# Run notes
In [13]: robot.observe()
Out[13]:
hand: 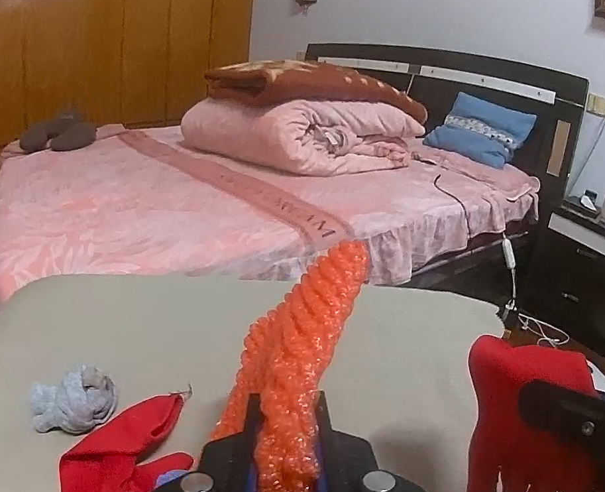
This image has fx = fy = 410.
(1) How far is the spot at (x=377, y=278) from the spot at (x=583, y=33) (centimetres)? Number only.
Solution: 156.8
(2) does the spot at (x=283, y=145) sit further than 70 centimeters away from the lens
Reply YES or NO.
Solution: YES
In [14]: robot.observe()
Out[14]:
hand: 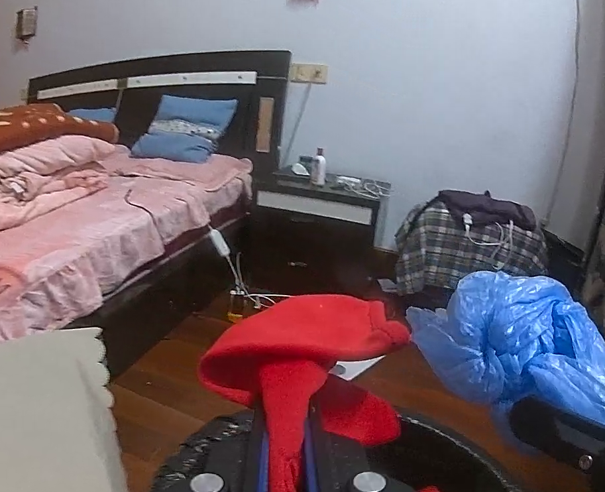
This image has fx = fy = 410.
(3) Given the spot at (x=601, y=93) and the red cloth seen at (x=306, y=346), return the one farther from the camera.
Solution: spot at (x=601, y=93)
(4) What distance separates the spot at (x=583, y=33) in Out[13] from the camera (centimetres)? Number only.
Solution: 132.4
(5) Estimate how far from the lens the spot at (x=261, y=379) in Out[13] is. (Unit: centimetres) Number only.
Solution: 11.5
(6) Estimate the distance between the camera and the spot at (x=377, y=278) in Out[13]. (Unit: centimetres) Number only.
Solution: 98.4
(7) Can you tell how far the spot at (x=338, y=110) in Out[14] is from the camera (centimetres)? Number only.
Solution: 173.9
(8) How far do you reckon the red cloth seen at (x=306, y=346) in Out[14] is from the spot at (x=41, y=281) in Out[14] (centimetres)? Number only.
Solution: 91.5
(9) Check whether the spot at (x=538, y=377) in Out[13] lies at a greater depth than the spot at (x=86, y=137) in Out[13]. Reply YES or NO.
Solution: NO
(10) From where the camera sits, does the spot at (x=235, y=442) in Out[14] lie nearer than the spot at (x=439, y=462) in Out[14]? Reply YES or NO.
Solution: YES
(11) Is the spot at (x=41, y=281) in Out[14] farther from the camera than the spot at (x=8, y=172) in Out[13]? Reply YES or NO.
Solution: NO
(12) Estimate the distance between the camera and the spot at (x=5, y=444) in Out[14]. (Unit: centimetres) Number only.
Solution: 28.5
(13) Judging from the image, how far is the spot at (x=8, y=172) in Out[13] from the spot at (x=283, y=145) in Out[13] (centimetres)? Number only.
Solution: 97.8
